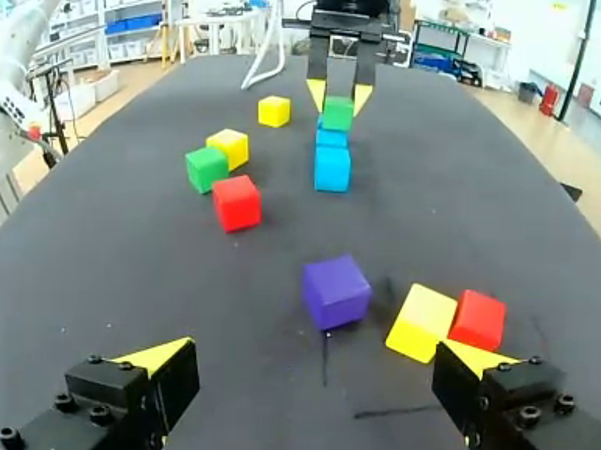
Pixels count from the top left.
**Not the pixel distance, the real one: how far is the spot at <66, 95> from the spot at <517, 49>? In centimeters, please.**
Roughly 540.3 centimeters

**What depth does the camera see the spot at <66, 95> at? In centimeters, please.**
Roughly 211.9 centimeters

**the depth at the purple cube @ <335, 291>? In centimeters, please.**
Roughly 17.7 centimeters

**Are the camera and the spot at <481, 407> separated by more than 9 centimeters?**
No

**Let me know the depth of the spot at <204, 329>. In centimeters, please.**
Roughly 18.8 centimeters

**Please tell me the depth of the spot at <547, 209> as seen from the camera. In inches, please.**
Roughly 11.9 inches

